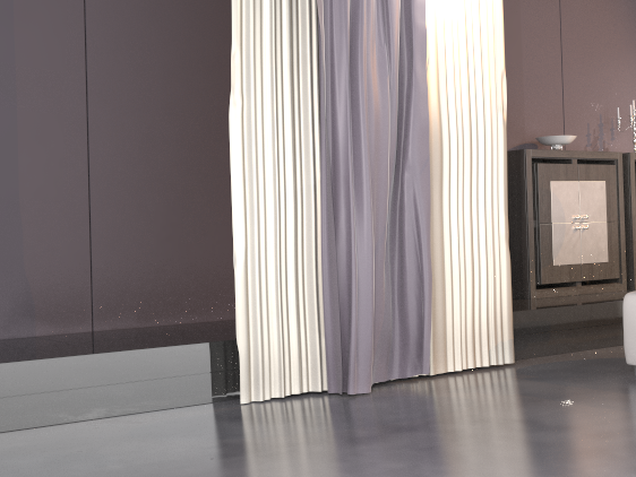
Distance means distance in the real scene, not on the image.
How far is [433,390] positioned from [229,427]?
1273 mm

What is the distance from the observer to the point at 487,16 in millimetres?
5871

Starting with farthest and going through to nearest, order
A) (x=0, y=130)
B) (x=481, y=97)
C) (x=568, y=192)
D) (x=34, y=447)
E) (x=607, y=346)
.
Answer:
(x=568, y=192) → (x=607, y=346) → (x=481, y=97) → (x=0, y=130) → (x=34, y=447)

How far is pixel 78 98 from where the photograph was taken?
5.63 meters

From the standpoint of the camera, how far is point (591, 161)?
7740mm

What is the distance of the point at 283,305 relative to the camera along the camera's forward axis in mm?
5033

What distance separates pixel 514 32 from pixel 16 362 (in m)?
4.80

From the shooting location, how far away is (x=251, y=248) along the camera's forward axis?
4.93 meters

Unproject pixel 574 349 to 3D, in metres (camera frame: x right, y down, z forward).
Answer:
(1.66, 0.72, 6.50)

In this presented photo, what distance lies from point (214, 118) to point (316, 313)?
164 centimetres

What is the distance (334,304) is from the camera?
503cm

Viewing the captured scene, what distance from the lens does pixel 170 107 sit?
5.96 metres

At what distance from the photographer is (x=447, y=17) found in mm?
5686

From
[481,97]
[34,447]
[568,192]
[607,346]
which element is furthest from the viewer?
[568,192]

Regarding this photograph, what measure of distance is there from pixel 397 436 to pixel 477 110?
2.44 metres

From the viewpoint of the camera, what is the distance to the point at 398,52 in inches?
210

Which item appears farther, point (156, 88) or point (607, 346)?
point (607, 346)

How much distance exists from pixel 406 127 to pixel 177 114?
145cm

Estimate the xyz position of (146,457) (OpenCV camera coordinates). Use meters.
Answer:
(-0.65, 0.82, 3.80)

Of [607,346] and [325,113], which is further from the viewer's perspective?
[607,346]

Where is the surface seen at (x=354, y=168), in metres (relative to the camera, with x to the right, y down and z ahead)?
(0.19, -0.36, 5.12)

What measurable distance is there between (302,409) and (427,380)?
1.03 meters

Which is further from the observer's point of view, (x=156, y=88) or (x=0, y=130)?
(x=156, y=88)
